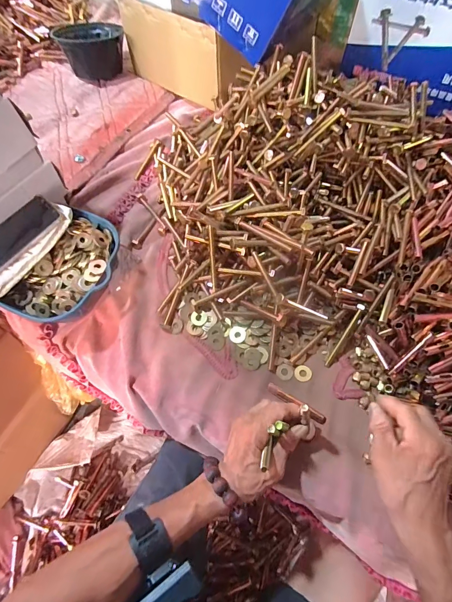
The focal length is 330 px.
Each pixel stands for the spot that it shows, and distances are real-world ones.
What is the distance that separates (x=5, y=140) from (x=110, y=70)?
471 millimetres

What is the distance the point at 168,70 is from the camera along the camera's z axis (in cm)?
74.3

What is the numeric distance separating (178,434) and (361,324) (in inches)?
12.32

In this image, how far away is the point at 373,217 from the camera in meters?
0.575

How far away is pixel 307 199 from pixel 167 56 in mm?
454

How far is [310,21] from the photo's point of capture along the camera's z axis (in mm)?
797

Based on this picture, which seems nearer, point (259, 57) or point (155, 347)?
point (155, 347)

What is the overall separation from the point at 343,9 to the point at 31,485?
138.0 centimetres

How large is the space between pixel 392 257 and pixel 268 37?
1.419 feet

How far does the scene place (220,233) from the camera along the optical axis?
52.0 cm

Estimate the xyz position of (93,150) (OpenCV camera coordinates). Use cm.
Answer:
(-27.6, -31.5, 69.5)

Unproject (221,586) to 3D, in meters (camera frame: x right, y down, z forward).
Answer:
(-0.010, 0.608, 0.707)

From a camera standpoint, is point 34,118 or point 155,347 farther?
point 34,118

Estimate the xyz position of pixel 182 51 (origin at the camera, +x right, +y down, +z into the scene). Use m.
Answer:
(-0.088, -0.509, 0.677)

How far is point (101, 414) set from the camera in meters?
0.857

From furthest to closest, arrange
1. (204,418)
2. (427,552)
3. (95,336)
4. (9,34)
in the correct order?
1. (9,34)
2. (95,336)
3. (204,418)
4. (427,552)

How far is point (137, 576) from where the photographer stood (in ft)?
1.104

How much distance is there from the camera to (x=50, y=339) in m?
0.508

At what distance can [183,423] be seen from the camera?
0.469m

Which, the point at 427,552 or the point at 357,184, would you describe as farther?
the point at 357,184

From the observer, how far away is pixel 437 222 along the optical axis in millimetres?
535

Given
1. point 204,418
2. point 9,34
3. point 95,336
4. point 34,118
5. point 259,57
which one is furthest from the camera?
point 9,34

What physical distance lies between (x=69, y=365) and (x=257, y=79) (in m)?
0.588
